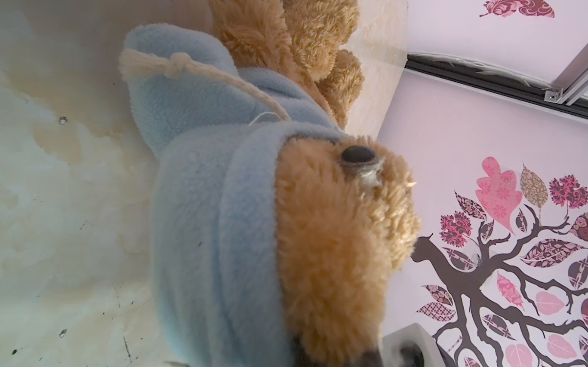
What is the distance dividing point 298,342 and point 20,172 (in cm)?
14.8

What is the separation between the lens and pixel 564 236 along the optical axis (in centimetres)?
63.3

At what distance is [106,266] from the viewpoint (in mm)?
208

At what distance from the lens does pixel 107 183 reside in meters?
0.184

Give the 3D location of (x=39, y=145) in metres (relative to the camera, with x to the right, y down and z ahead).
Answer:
(-0.116, -0.018, 0.149)

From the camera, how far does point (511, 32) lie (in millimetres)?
582

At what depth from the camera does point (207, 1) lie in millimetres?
186

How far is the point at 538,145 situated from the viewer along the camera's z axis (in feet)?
2.215

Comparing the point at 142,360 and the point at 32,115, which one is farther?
the point at 142,360

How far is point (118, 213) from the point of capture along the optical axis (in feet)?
0.655

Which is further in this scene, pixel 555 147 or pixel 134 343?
pixel 555 147

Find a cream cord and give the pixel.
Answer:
[183,66]

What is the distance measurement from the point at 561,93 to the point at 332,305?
0.916m

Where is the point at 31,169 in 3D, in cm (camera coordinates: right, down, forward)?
(-11.9, -0.7, 15.1)

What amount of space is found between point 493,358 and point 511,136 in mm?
513

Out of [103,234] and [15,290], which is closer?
[15,290]

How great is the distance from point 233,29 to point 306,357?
0.165 m

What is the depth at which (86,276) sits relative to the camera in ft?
0.654
